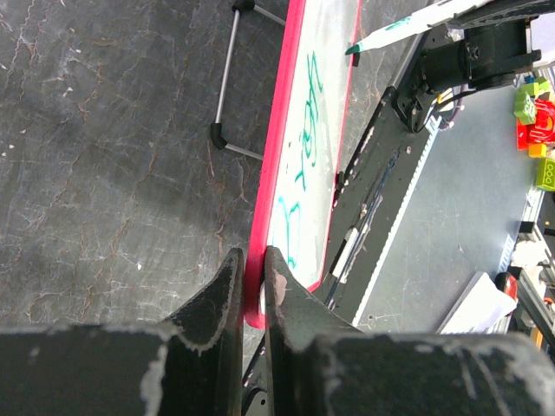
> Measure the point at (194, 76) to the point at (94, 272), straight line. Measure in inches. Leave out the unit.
7.7
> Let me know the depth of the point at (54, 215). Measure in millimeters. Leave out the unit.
274
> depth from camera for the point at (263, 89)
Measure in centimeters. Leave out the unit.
39.7
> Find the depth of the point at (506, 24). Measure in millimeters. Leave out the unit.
469
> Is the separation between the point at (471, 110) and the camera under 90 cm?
yes
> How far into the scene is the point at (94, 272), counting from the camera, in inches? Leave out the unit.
11.6
